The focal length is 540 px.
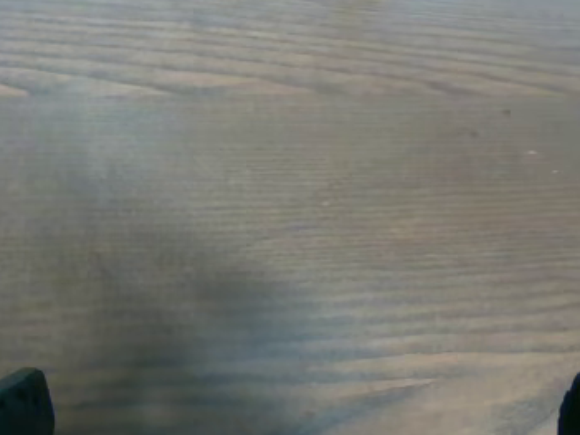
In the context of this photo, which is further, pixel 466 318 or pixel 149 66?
pixel 149 66

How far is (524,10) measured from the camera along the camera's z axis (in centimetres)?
41.9

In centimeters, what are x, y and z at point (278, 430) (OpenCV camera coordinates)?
(-0.4, 8.0, 20.2)

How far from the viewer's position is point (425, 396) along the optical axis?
0.22 m

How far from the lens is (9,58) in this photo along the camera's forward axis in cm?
28.8

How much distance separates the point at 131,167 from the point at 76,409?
0.11m

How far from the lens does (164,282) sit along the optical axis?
0.748 feet

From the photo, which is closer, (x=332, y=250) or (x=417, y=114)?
(x=332, y=250)

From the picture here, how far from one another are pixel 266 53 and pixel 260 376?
0.20 m

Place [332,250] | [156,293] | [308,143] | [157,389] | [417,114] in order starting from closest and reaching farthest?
1. [157,389]
2. [156,293]
3. [332,250]
4. [308,143]
5. [417,114]

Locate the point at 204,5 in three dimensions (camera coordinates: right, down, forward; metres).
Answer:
(-0.056, -0.138, 0.348)

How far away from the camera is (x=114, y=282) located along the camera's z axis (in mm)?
224

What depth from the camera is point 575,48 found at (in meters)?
0.40

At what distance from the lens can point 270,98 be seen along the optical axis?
30.7cm

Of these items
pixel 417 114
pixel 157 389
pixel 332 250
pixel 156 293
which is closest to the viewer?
pixel 157 389

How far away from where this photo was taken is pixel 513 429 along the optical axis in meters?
0.22

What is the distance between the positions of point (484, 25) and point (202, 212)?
27.4 cm

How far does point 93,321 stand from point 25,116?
118mm

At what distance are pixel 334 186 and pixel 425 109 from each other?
0.09 metres

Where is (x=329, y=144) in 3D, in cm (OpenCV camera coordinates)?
(2.2, -4.0, 29.4)

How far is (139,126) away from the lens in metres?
0.28

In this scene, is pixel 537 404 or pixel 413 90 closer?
pixel 537 404

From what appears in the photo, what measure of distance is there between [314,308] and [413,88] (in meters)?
0.17
